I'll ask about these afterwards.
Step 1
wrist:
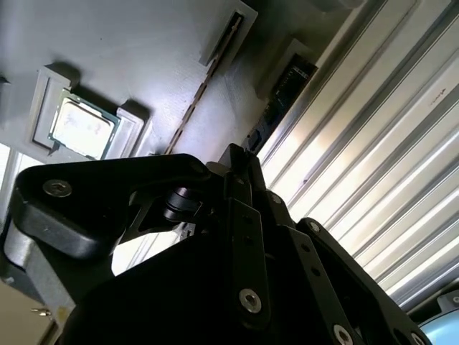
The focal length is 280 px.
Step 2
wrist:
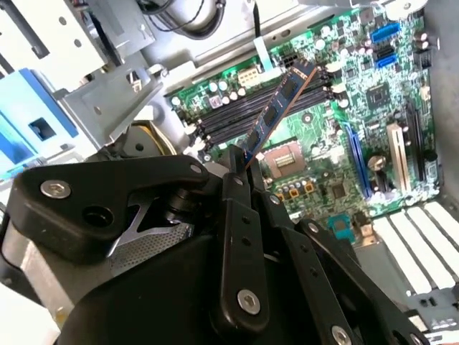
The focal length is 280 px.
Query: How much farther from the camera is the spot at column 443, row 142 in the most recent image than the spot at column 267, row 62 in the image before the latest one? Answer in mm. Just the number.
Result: 133
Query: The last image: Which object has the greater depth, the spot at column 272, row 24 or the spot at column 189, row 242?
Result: spot at column 272, row 24
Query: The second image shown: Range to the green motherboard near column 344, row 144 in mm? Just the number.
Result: 315
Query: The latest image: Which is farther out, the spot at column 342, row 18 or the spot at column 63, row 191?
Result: spot at column 342, row 18
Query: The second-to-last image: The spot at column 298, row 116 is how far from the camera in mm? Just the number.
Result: 188
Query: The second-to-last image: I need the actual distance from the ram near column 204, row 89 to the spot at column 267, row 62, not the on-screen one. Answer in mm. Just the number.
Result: 40
